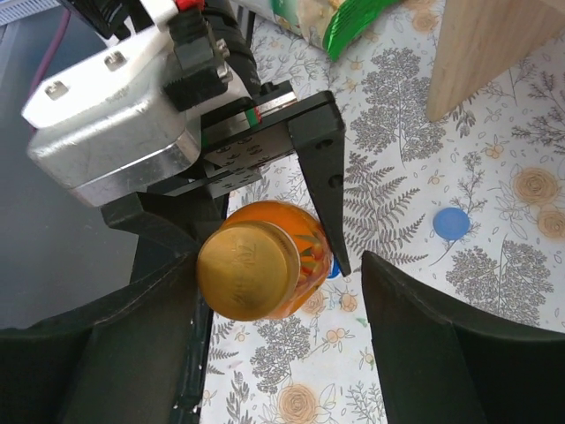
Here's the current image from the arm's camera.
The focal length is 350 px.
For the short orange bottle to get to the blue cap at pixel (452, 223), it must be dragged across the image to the right.
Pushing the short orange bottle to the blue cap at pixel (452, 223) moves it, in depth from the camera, farther
